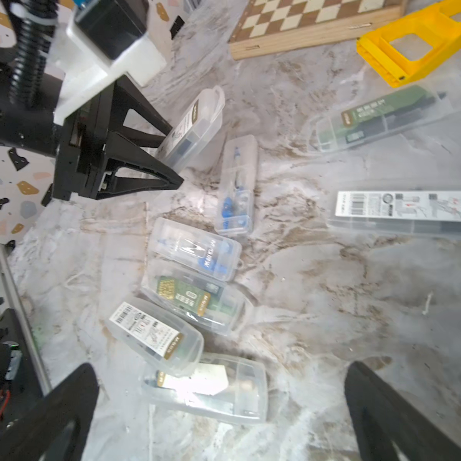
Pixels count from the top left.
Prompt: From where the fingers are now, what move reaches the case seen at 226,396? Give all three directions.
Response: Right 0.1in, down 4.8in and forward 2.8in.

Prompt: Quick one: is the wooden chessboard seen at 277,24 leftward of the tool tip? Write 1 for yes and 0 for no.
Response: 0

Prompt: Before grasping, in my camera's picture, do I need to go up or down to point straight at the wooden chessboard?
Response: Up.

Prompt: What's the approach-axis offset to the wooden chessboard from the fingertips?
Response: 15.6in.

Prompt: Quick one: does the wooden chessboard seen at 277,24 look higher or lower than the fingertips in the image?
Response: Higher.

